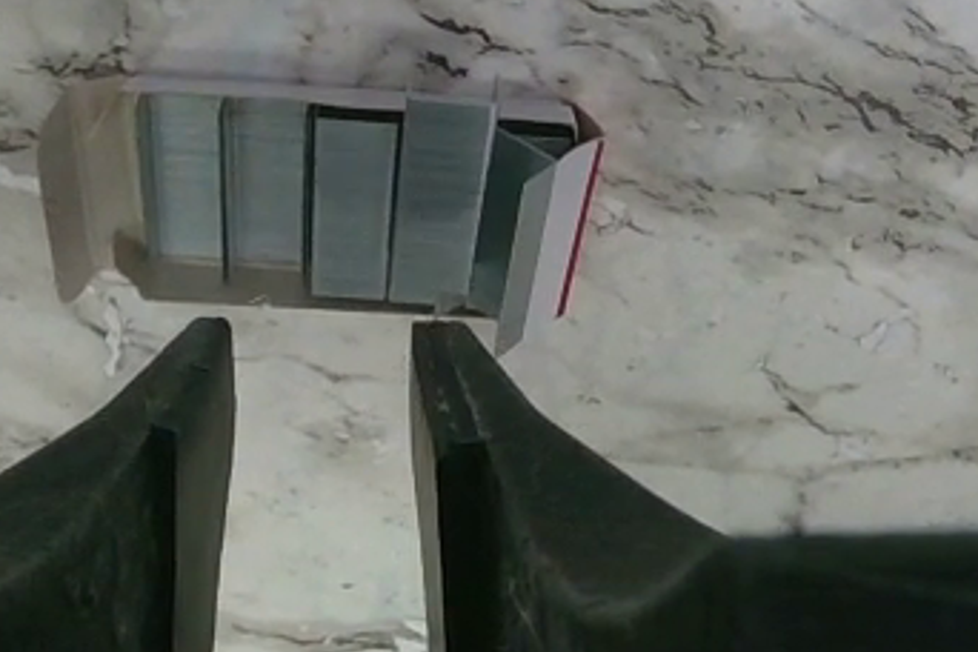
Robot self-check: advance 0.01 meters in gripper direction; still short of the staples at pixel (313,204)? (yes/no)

yes

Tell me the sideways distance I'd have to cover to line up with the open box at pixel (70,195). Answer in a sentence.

With respect to the gripper tips, the lateral displacement of the open box at pixel (70,195) is 0.040 meters to the left.

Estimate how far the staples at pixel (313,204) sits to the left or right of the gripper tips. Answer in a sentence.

Compared with the fingertips, the staples at pixel (313,204) sit off to the side by 0.002 meters to the left.

